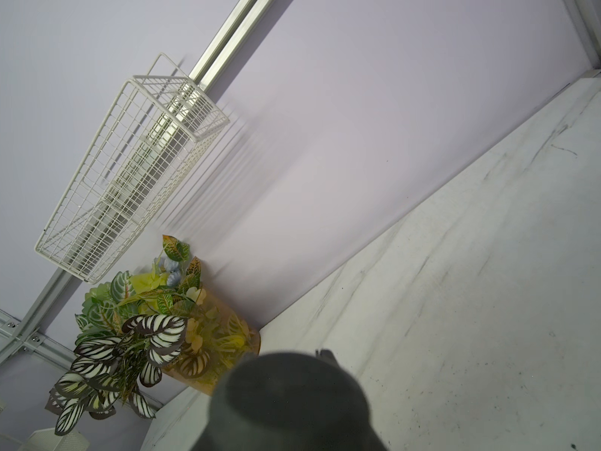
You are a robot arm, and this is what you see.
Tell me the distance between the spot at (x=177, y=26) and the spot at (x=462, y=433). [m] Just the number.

0.553

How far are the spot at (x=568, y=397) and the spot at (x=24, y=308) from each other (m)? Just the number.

0.965

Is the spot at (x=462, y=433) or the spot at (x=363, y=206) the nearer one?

spot at (x=462, y=433)

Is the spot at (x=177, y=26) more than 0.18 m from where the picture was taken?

yes

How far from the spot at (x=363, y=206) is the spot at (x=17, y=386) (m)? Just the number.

0.873

